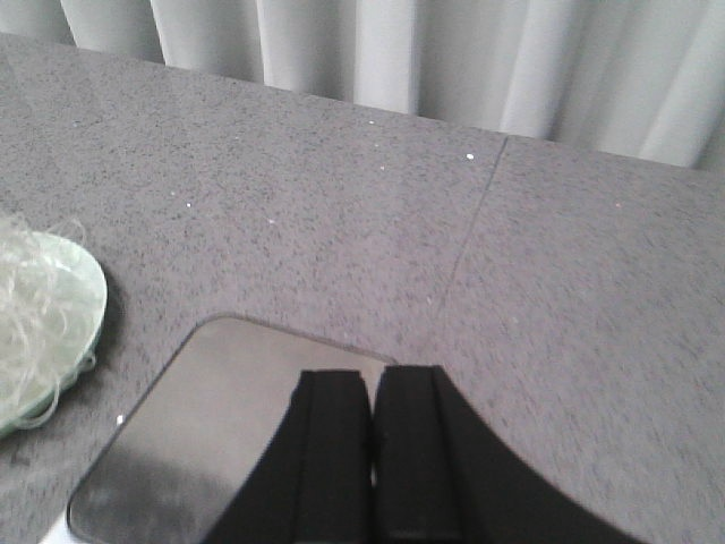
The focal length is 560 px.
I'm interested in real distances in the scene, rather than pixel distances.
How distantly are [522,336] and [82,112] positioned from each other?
48.8cm

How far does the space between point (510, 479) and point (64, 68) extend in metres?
0.721

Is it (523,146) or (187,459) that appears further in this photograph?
(523,146)

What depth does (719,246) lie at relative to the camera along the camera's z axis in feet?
1.446

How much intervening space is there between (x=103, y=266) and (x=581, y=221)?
0.379m

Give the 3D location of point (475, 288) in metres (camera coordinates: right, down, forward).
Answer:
(0.085, 0.022, 0.409)

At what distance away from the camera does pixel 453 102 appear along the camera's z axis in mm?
578

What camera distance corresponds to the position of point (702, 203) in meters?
0.478

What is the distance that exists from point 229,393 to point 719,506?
0.269 m

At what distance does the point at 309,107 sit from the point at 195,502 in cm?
42.7

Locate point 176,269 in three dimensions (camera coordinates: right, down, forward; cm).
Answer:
(-13.8, 0.8, 42.2)

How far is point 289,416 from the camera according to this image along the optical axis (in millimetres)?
92

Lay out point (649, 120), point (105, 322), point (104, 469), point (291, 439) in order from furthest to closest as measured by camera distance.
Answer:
point (649, 120) > point (105, 322) > point (104, 469) > point (291, 439)

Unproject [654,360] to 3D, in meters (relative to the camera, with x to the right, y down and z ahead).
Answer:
(0.191, 0.066, 0.364)

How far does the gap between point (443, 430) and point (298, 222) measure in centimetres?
38.1

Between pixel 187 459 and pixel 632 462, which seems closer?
pixel 187 459

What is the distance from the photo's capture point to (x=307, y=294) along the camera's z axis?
0.404m

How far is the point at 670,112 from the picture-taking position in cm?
49.3

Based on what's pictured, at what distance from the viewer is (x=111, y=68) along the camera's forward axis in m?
0.648

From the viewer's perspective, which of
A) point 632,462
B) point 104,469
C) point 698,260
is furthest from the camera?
point 698,260

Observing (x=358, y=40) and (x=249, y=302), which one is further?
(x=358, y=40)

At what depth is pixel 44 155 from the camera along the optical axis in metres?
0.525

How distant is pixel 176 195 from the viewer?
0.485 meters
